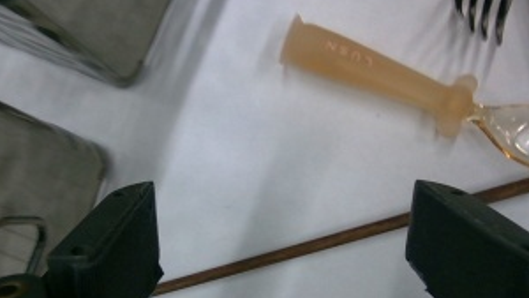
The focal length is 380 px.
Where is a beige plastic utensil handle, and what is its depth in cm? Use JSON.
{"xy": [323, 52], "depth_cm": 15.6}
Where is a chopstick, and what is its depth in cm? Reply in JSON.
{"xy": [519, 187], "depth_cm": 15.5}
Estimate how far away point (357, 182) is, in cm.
16.2
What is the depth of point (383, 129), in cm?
16.3
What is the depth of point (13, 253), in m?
0.127
